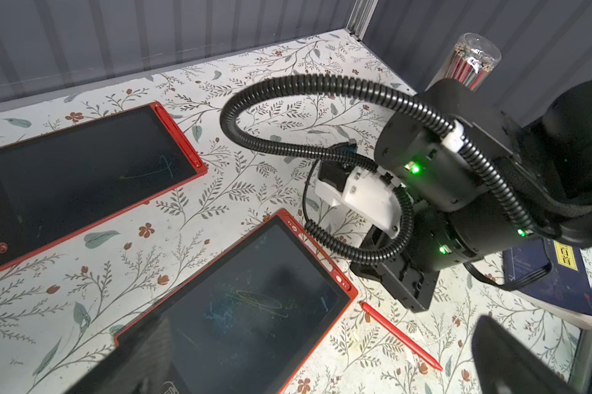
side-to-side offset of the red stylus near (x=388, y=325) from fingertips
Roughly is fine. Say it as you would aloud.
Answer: right: eight centimetres
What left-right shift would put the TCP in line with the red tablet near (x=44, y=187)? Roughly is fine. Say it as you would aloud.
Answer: left: thirty-one centimetres
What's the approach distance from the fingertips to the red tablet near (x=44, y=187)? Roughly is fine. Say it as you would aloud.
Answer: twenty-four centimetres
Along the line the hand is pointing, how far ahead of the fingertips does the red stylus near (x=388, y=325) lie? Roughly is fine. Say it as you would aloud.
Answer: eighteen centimetres
